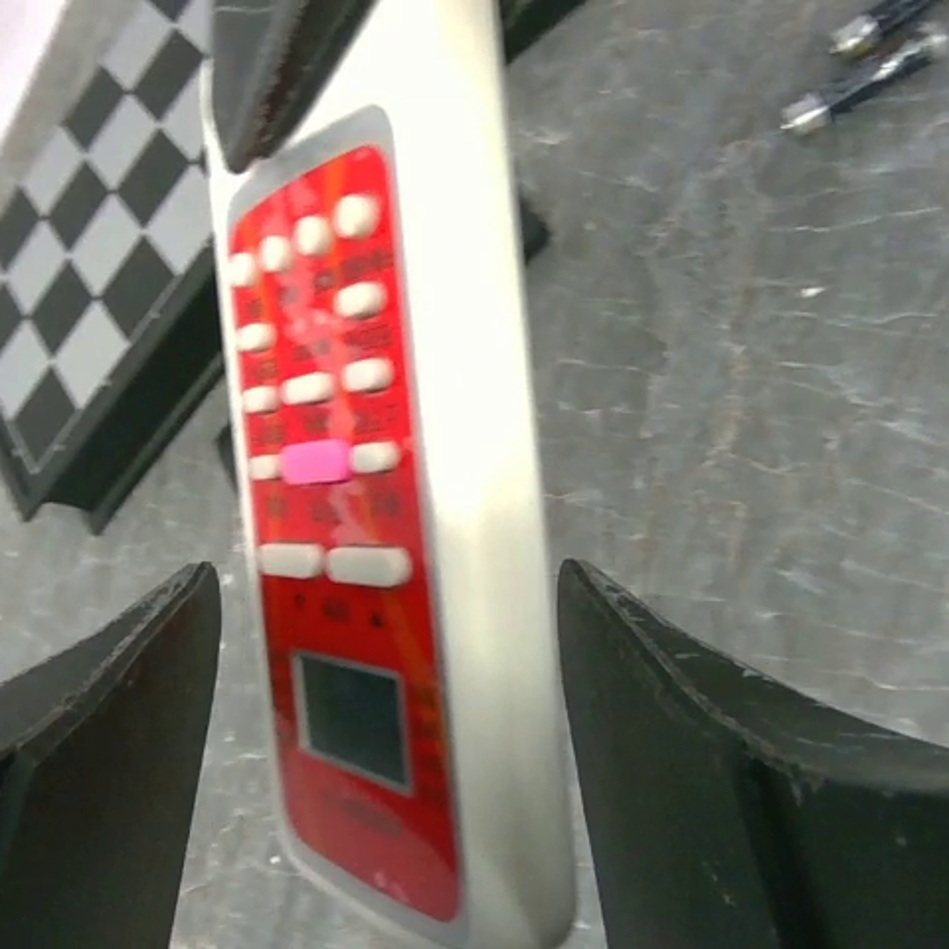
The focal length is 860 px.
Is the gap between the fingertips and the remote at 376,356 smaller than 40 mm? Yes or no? No.
